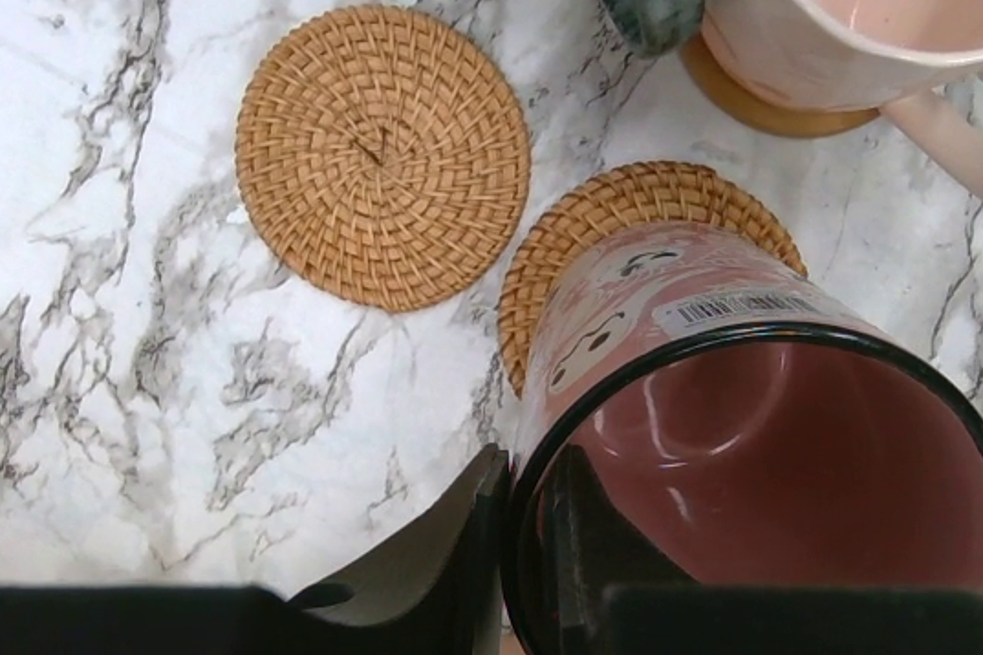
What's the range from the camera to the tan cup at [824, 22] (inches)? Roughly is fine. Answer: 6 inches
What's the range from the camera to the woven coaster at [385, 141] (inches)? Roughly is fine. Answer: 9 inches
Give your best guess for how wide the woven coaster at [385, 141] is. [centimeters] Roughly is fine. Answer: 10 centimeters
